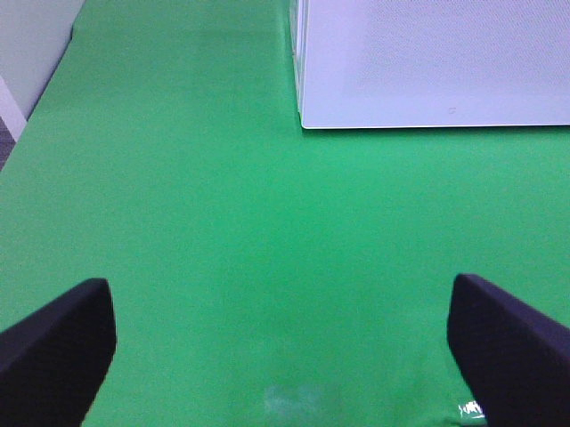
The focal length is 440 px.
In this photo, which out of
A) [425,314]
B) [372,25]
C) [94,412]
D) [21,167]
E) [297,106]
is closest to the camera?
[94,412]

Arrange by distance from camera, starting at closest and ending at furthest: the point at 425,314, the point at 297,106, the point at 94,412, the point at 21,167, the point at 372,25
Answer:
the point at 94,412, the point at 425,314, the point at 372,25, the point at 21,167, the point at 297,106

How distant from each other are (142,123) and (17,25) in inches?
9.17

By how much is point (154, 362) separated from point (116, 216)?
0.559ft

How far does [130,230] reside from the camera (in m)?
0.451

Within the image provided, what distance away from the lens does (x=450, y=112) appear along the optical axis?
539mm

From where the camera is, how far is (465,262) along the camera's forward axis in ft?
1.393

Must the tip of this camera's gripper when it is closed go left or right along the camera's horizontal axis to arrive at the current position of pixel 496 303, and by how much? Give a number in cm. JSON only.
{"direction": "right", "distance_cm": 4.8}

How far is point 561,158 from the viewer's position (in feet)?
1.719

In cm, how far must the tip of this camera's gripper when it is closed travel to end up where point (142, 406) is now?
27.3

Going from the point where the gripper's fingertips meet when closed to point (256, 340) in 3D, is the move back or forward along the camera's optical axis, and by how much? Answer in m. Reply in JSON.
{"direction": "forward", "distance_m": 0.250}

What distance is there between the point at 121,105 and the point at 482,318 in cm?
58.4

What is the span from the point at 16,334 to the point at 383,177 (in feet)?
1.483

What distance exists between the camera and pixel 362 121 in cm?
54.5

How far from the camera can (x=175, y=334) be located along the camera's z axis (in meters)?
0.376

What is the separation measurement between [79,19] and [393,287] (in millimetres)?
705

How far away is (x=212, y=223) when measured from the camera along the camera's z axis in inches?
18.02

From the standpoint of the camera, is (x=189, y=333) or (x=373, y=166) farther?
(x=373, y=166)

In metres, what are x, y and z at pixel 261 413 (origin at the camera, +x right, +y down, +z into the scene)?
(-0.016, 0.164, 0.332)

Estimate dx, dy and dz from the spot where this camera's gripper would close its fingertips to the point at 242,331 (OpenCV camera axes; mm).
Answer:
(-35, 86, 256)

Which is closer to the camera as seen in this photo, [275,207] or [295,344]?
[295,344]

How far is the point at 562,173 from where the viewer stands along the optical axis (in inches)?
19.99

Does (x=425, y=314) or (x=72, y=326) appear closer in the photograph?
(x=72, y=326)

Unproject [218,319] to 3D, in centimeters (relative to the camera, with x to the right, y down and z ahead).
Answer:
(-5.6, 11.0, 38.4)

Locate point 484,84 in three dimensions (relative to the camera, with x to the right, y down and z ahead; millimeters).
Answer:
(231, -127, 511)

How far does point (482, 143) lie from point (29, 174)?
53.6cm

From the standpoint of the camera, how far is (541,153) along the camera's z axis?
0.530 meters
